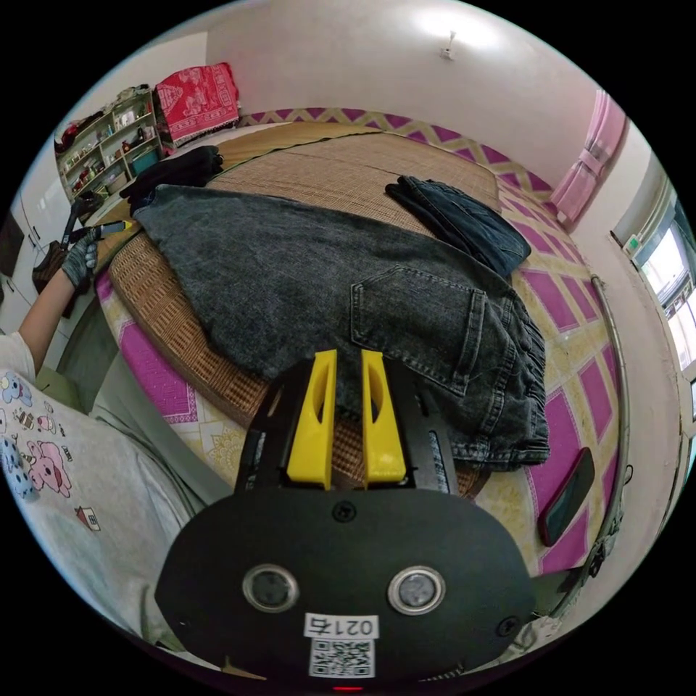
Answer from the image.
What is the distance between the camera and the surface at [228, 330]?
1. 20.4 inches
2. 9.3 inches
3. 4.3 inches
2. 9.3 inches
Does the camera see the surface at [230, 418] at a greater distance than the surface at [441, 259]?
1. No
2. Yes
1. No
Who is nearer to the camera, the surface at [191, 478] or the surface at [437, 291]?
1. the surface at [191, 478]
2. the surface at [437, 291]
1. the surface at [191, 478]
Q: distance between the surface at [441, 259] and the surface at [313, 181]?
1. 26.3 inches
2. 18.1 inches
2. 18.1 inches
does the camera sit more than 7 inches from the surface at [330, 271]
1. Yes
2. No
1. Yes
If I drew a straight line from the surface at [230, 418] to the surface at [330, 271], how long would it be?
1. 6.4 inches
2. 10.3 inches
2. 10.3 inches
Along the viewing direction, how far away is the surface at [313, 181]?
1. 34.5 inches
2. 18.5 inches
3. 64.6 inches
2. 18.5 inches
Checking: how far is the surface at [437, 291] from the surface at [191, 478]?
1. 28.1 inches
2. 17.5 inches
2. 17.5 inches
